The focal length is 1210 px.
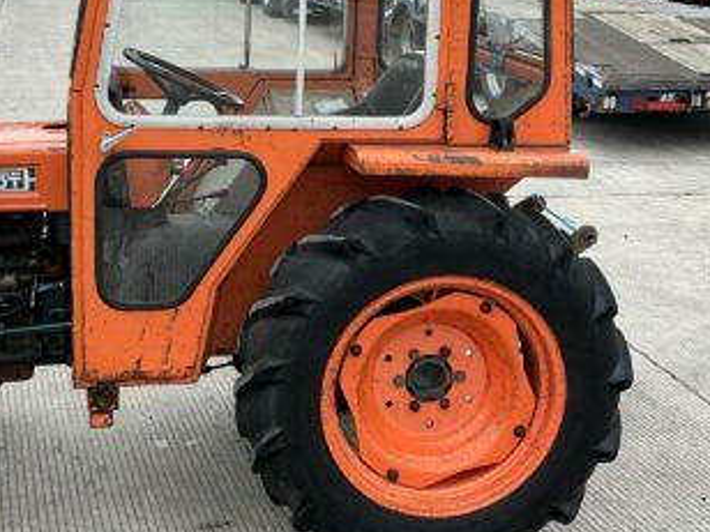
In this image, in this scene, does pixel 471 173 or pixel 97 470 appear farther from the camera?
pixel 97 470

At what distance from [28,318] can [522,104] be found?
4.64 ft

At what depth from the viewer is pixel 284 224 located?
10.4 feet

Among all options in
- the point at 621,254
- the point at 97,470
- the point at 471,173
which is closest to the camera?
the point at 471,173

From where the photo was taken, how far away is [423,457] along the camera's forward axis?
3.20 meters

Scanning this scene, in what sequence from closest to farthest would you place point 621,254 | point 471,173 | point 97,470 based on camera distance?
point 471,173 → point 97,470 → point 621,254

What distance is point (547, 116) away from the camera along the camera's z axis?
2997 millimetres

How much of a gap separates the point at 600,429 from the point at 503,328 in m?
0.35

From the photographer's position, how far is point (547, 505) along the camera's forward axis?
3.14m

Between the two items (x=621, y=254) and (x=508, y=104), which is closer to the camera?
(x=508, y=104)

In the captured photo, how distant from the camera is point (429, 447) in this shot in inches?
127

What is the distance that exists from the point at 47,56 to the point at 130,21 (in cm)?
863

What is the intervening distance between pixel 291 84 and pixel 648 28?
23.1 feet

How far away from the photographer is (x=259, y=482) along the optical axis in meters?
3.59

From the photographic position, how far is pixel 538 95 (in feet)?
9.80

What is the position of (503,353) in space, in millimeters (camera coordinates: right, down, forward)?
(375, 219, 3135)

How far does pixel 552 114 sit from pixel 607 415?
77 centimetres

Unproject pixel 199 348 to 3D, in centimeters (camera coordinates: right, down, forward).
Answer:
(-39, 21, 305)

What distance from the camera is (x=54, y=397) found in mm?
4049

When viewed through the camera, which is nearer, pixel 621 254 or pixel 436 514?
pixel 436 514

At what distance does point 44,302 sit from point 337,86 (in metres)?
0.97

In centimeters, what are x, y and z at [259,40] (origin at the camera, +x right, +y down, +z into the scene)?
(-25, -60, 318)

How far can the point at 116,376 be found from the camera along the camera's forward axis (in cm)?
301
